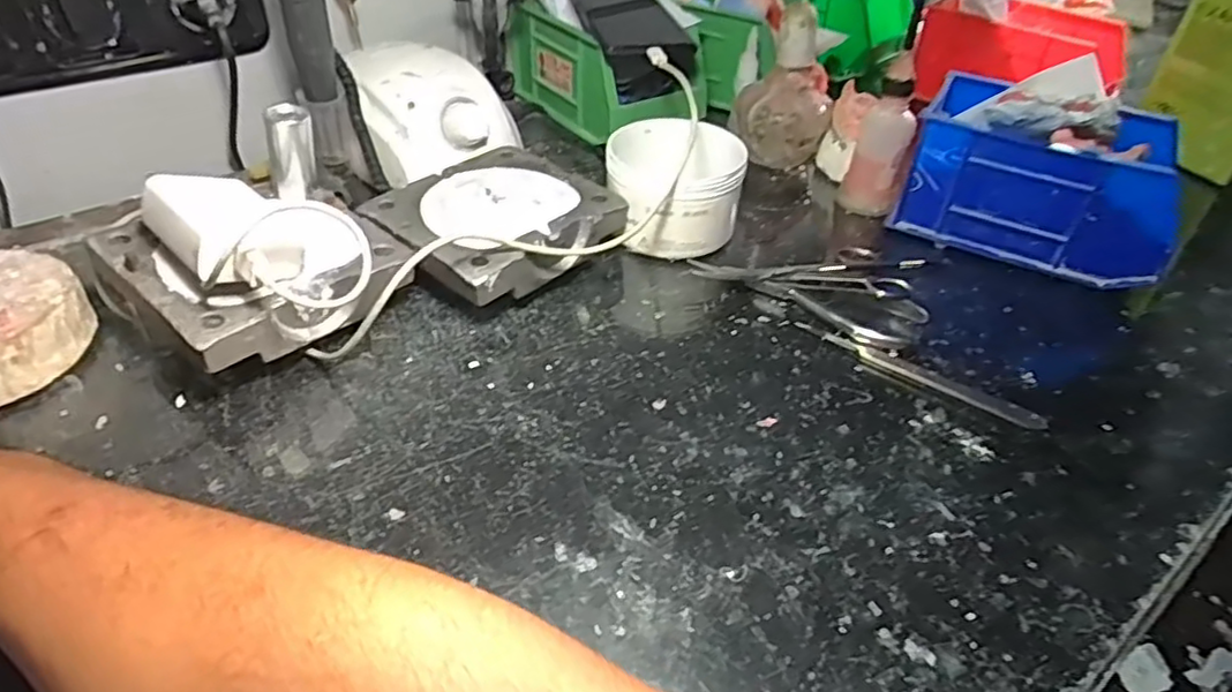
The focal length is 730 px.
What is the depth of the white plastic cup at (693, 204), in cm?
50.4
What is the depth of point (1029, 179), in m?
0.45
